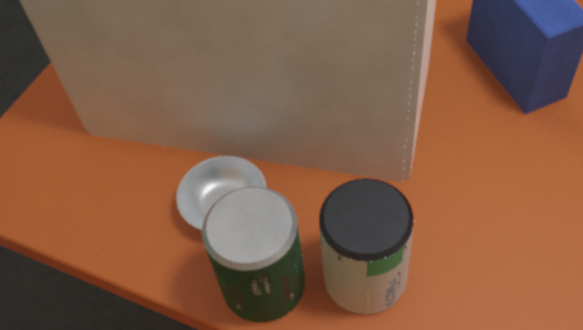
Prompt: Please report the distance between the lens and the can at (366, 245). I need it in inches. Number only.
Response: 21.4

Prompt: Please report the distance between the lens and the spot at pixel (510, 45). I need it in inches. Number only.
Response: 27.9

Prompt: Please report the distance between the lens and the spot at pixel (10, 292). I need it in inches. Number only.
Response: 61.8

